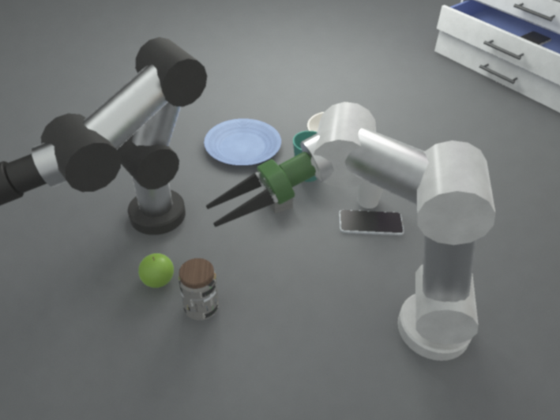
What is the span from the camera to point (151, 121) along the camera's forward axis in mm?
1039

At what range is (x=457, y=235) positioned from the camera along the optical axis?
76.2 centimetres

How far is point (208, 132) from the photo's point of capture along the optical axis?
145.4 cm

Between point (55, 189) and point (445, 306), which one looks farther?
point (55, 189)

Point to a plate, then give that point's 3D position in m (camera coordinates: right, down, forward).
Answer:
(242,141), at (-0.105, -0.194, 1.456)

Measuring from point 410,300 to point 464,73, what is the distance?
41.54 inches

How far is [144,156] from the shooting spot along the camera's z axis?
1046 mm

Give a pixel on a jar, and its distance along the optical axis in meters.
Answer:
(198,289), 0.964 meters

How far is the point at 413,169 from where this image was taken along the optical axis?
0.789 meters

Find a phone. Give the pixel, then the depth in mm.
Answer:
[370,223], 1232 mm

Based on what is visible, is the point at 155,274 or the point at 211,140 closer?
the point at 155,274

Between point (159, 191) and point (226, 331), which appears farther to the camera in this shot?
point (159, 191)

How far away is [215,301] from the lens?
1020 millimetres

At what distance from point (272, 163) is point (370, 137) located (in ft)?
0.598

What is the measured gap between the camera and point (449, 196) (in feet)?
2.340

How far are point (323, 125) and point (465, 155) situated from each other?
269 mm

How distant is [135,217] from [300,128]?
22.62 inches

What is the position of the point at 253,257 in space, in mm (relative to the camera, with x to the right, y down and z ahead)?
(-61, 108, 1156)

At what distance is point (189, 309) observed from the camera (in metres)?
1.012

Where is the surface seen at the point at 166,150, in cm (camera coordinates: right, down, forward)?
(-23.7, -12.4, 106.8)
